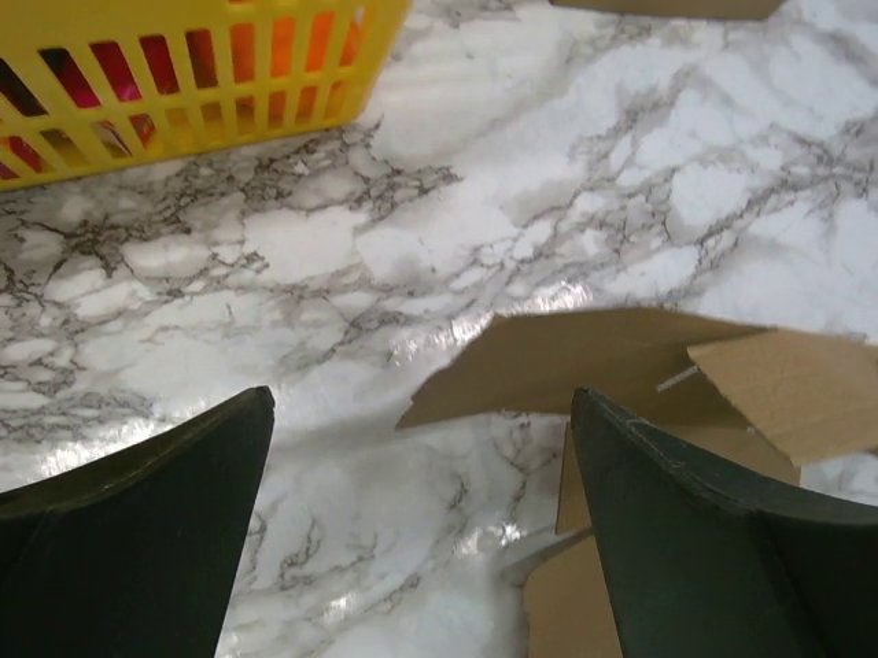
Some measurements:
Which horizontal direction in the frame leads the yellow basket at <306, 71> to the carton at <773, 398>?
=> right
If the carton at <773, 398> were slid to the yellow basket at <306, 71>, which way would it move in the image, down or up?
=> up
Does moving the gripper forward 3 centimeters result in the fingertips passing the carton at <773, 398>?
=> Yep.
